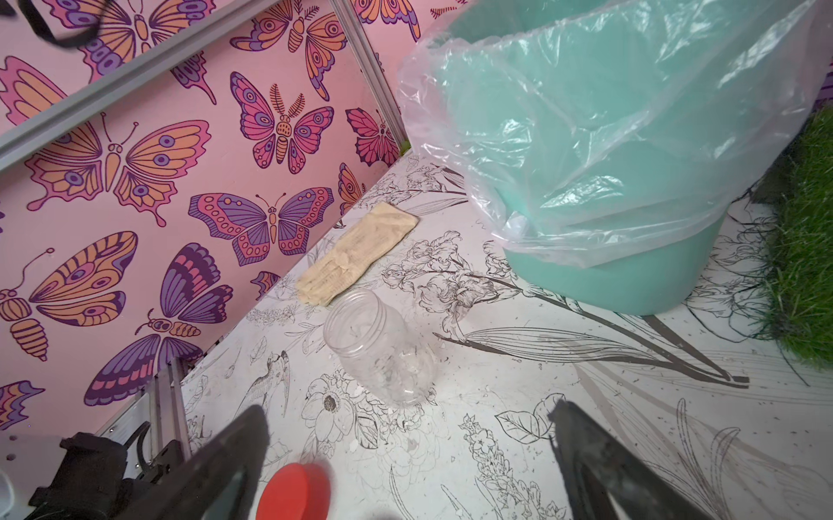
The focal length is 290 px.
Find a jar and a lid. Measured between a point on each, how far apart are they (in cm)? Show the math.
Jar: at (383, 352), depth ≈ 26.9 cm
Lid: at (296, 493), depth ≈ 29.2 cm
Difference in the image plane ≈ 16.4 cm
Depth difference = 29.2 - 26.9 = 2.3 cm
Straight-line distance = √(difference in the image plane² + depth difference²) = √(16.4² + 2.3²) = 16.6 cm
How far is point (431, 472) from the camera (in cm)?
27.9
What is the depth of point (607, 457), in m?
0.071
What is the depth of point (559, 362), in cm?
29.2
